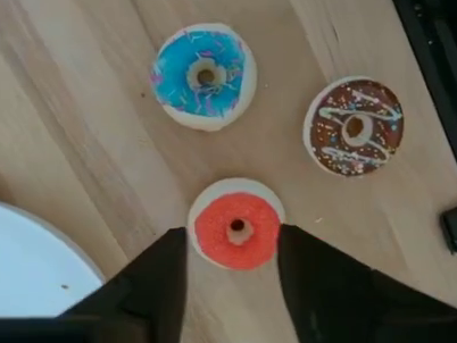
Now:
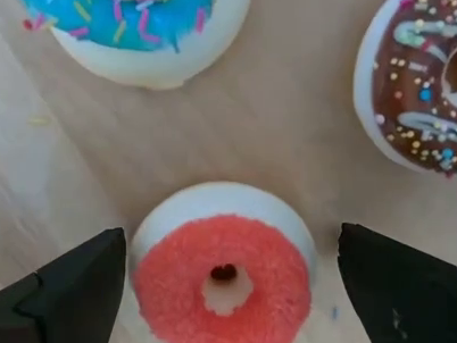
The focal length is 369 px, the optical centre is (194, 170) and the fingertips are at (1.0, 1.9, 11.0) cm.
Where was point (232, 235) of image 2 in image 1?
[243, 202]
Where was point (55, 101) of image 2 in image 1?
[153, 134]
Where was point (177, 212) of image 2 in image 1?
[216, 192]
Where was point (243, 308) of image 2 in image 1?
[247, 241]
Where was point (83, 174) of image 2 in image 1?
[164, 171]
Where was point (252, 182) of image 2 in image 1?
[253, 177]
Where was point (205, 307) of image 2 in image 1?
[228, 240]
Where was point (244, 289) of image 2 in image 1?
[248, 231]
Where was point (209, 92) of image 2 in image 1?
[233, 133]
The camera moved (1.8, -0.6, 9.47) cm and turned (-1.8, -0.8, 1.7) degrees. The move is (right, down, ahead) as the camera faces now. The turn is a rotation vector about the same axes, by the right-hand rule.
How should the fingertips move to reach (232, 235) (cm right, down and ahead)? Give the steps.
Match in image 1: (243, 202)
Lens distortion: small
Without the rotation = (243, 202) rotated by (1.8, 0.8, -1.7) degrees = (249, 189)
Shift in y = 189 - 235 = -46 px
Pixels from centre = 189 - 170 = 19 px
Depth = (focal length × move down - pixels from centre × move ahead) / shift = (369 × (-0.6) - 19 × 9.47) / (-46) = (-221.4 - 179.93) / (-46) = -401.33 / (-46) = 8.7 cm
Right of the camera = (x - centre x) × depth / focal length = (232 - 194) × 8.7 / 369 = 0.9 cm
Down from the camera = (y - centre y) × depth / focal length = (235 - 170) × 8.7 / 369 = 1.5 cm
Offset = (right, down, depth) - fingertips = (0.9, 1.5, 8.7) - (1.0, 1.9, 11.0) = (-0.1, -0.4, -2.3) cm
If I closed now, would that point be between the fingertips? maybe
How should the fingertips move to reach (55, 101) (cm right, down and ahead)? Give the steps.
Match in image 1: (153, 134)
Lens distortion: small
Without the rotation = (153, 134) rotated by (1.8, 0.8, -1.7) degrees = (157, 123)
Shift in x = 157 - 55 = 102 px
Pixels from centre = 157 - 194 = -37 px
Depth = (focal length × move right - pixels from centre × move ahead) / shift = (369 × 1.8 - (-37) × 9.47) / 102 = (664.2 - (-350.39)) / 102 = 1014.59 / 102 = 9.9 cm
Right of the camera = (x - centre x) × depth / focal length = (55 - 194) × 9.9 / 369 = -3.7 cm
Down from the camera = (y - centre y) × depth / focal length = (101 - 170) × 9.9 / 369 = -1.9 cm
Offset = (right, down, depth) - fingertips = (-3.7, -1.9, 9.9) - (1.0, 1.9, 11.0) = (-4.7, -3.8, -1.1) cm
If I closed now, would that point be between the fingertips? no
